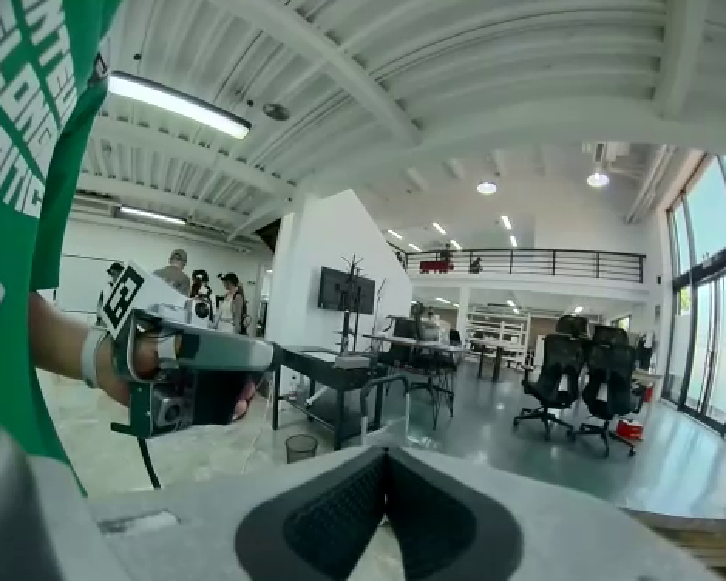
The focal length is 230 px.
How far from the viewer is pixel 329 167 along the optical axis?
2580mm

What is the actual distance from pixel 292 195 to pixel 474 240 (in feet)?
19.396

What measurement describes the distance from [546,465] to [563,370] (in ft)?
2.985

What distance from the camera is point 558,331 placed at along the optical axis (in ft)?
5.461

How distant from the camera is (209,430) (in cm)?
175.2

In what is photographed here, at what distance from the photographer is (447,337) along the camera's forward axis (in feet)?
14.271

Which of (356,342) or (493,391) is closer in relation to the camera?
(493,391)

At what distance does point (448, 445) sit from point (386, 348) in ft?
11.050

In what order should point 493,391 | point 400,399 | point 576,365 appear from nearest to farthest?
point 576,365 → point 400,399 → point 493,391

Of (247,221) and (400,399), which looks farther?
(247,221)

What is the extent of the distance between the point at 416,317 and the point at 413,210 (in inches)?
235.11

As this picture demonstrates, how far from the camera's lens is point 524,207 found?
5.902 m

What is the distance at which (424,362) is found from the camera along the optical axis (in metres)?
2.709

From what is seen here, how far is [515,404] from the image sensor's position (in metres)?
2.492

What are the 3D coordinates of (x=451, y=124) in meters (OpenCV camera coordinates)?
(0.652, -1.327, 1.615)

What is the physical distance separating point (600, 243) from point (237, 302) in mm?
8180

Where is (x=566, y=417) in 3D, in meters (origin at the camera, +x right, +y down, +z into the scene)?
(2.245, 1.340, 1.780)

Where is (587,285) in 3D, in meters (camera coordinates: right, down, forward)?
(5.746, -0.379, 4.548)

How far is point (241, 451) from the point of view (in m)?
1.530

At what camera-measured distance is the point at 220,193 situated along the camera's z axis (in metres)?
3.440

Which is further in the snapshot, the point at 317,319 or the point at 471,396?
the point at 317,319

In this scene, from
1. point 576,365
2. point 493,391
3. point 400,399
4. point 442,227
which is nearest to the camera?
point 576,365

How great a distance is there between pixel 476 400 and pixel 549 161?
628.8cm
